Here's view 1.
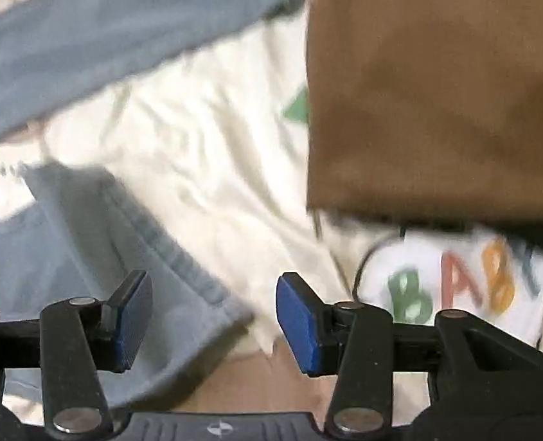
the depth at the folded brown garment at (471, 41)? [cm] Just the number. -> 28.4
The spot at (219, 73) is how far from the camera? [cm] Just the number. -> 43.2
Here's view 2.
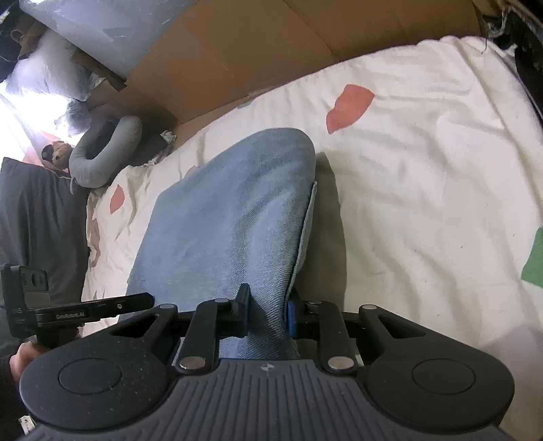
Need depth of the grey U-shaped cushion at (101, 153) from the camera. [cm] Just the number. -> 55.9
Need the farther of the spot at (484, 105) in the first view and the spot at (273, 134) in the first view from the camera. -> spot at (273, 134) in the first view
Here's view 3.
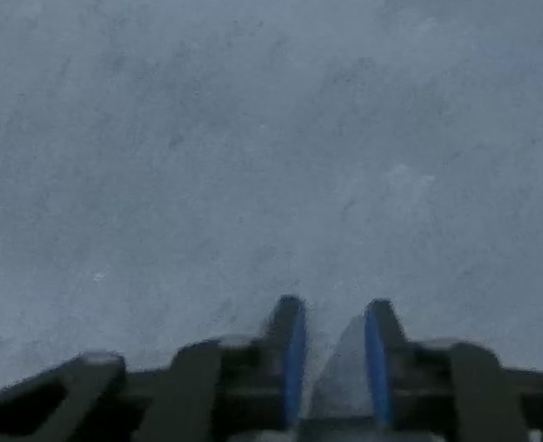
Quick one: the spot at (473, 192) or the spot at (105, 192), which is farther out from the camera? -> spot at (473, 192)
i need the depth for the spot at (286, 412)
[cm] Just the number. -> 9.4
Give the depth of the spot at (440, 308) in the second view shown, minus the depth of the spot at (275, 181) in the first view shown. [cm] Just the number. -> -24.0
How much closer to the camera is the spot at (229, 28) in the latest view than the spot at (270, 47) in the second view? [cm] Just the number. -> 15.9
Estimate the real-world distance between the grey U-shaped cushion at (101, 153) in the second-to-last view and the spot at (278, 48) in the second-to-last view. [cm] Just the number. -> 54.9
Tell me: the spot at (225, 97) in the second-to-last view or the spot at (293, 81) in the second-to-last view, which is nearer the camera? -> spot at (293, 81) in the second-to-last view
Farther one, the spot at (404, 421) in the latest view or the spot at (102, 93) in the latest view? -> spot at (102, 93) in the latest view
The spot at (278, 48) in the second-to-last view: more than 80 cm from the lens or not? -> No
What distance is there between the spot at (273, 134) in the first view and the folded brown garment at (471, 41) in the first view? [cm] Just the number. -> 17.4
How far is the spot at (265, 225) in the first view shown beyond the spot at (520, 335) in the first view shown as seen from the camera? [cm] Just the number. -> 7.5
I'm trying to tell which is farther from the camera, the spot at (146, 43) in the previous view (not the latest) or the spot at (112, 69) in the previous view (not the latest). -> spot at (112, 69) in the previous view (not the latest)
